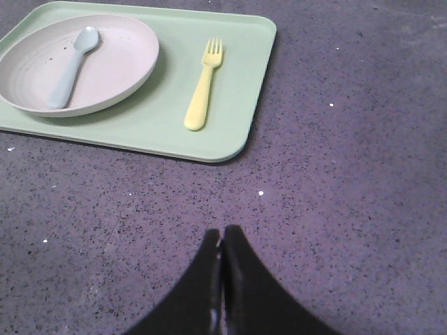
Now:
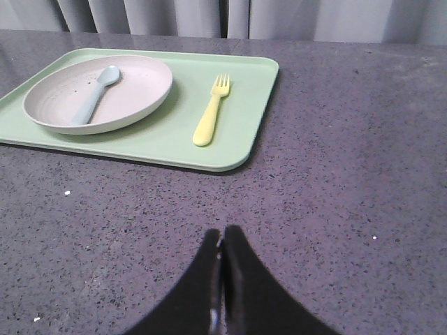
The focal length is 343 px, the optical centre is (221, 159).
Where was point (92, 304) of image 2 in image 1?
[90, 314]
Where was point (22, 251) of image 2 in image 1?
[12, 256]
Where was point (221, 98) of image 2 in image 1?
[214, 68]
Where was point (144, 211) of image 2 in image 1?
[137, 209]
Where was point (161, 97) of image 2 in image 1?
[148, 70]
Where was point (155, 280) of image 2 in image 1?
[153, 287]
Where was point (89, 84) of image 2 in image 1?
[66, 50]
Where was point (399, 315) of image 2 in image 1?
[397, 323]
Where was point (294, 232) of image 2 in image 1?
[293, 232]
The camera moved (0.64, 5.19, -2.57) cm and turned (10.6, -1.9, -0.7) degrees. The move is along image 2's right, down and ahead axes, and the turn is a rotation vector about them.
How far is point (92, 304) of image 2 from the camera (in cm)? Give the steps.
Match in image 1: (90, 314)
Lens distortion: small
Corrected for the turn = (90, 314) rotated by (-10.6, 1.9, 0.7) degrees = (87, 394)
Shift in y = 394 - 304 = 90 px
Pixels from centre = 394 - 159 = 235 px
Depth = (focal length · move down - pixels from centre · move ahead) / shift = (343 · 5.19 - 235 · (-2.57)) / 90 = (1780.17 - (-603.95)) / 90 = 2384.12 / 90 = 26.5 cm
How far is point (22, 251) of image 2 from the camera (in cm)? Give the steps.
Match in image 1: (12, 256)
Lens distortion: small
Corrected for the turn = (12, 256) rotated by (-10.6, 1.9, 0.7) degrees = (11, 324)
Shift in y = 324 - 251 = 73 px
Pixels from centre = 324 - 159 = 165 px
Depth = (focal length · move down - pixels from centre · move ahead) / shift = (343 · 5.19 - 165 · (-2.57)) / 73 = (1780.17 - (-424.05)) / 73 = 2204.22 / 73 = 30.2 cm
